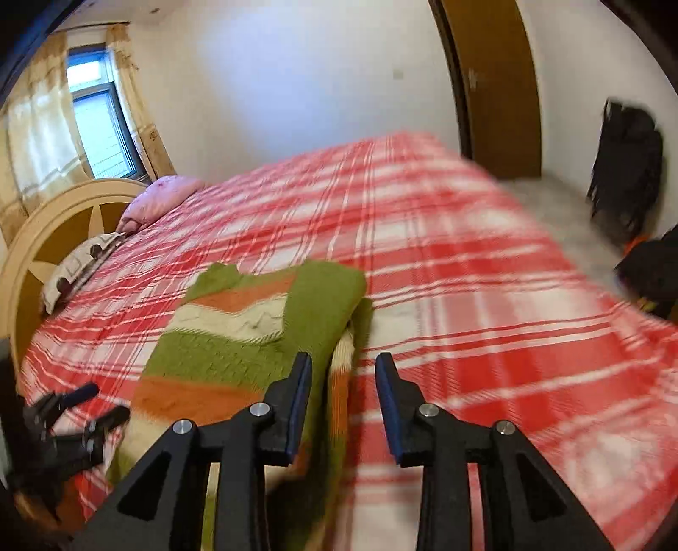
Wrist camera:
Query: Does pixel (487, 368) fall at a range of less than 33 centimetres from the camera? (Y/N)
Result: Y
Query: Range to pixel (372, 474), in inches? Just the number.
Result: 5.2
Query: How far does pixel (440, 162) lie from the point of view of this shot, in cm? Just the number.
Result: 55.7
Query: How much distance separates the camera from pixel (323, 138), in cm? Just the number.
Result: 191.8
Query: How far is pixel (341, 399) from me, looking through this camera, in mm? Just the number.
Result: 146
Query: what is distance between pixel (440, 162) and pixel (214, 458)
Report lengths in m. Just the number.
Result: 0.683
